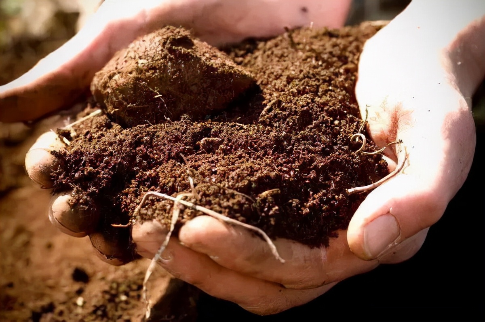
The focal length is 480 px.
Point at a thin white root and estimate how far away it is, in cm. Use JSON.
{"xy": [216, 216], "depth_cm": 19.4}
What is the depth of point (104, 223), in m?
0.23
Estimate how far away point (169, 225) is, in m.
0.20
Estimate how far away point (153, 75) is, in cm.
23.7
